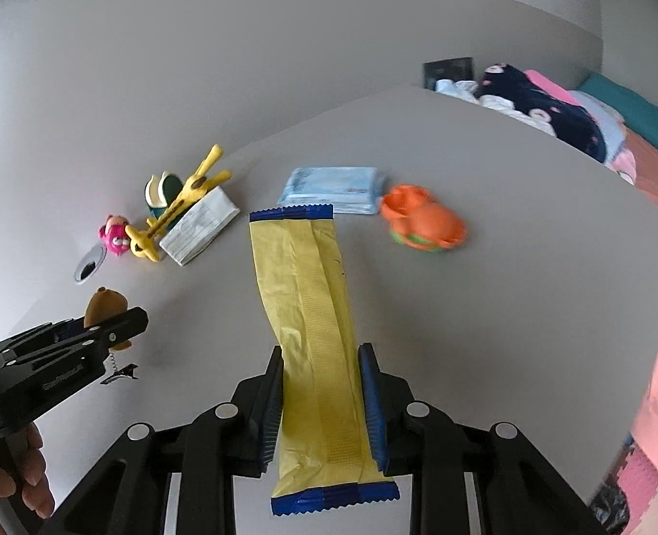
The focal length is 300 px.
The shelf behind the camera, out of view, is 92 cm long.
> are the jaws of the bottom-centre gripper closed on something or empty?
They're closed on something, one jaw on each side of it.
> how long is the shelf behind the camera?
92 cm
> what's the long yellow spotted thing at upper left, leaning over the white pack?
It's a toy giraffe.
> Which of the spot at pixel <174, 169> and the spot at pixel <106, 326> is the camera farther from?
the spot at pixel <174, 169>
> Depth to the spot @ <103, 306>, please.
~15.8 cm
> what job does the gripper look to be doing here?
picking up a yellow packet
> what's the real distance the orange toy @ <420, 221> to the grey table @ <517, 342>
~9.6 cm
